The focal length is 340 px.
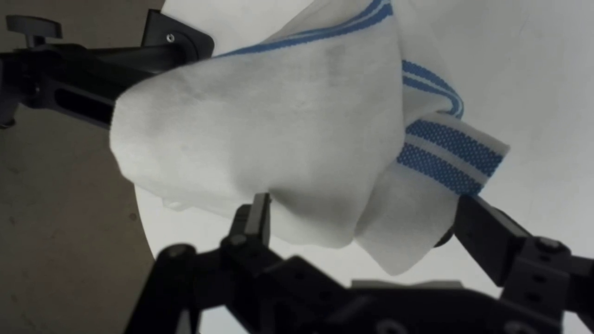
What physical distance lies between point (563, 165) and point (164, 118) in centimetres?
44.3

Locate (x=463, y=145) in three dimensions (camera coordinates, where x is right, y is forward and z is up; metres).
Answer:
(0.076, 0.156, 0.011)

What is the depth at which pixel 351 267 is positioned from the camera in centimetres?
50.3

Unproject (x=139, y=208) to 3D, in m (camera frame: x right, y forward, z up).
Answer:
(-0.247, 0.535, -0.062)

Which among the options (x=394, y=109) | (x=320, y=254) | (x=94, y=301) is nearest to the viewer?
(x=394, y=109)

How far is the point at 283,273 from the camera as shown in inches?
3.60

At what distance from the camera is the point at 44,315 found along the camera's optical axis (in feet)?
6.318

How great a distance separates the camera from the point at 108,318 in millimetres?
1841

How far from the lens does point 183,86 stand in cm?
17.5

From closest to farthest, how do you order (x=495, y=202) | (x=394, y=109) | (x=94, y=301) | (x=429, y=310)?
(x=429, y=310) → (x=394, y=109) → (x=495, y=202) → (x=94, y=301)

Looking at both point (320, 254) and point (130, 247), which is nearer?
point (320, 254)

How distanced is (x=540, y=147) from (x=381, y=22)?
342 millimetres

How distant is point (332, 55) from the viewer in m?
0.160

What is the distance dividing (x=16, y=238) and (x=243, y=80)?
216.9 cm

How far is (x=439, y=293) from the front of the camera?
3.73 inches

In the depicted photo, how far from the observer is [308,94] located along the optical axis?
0.162 metres

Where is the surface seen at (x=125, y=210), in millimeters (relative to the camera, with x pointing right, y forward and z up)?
(-793, 1568, -196)

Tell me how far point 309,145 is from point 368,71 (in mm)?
45

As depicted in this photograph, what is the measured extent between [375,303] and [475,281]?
0.473 metres

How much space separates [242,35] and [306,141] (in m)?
0.301

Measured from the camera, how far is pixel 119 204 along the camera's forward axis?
61.46 inches

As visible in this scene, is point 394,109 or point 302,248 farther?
point 302,248

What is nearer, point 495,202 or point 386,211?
point 386,211
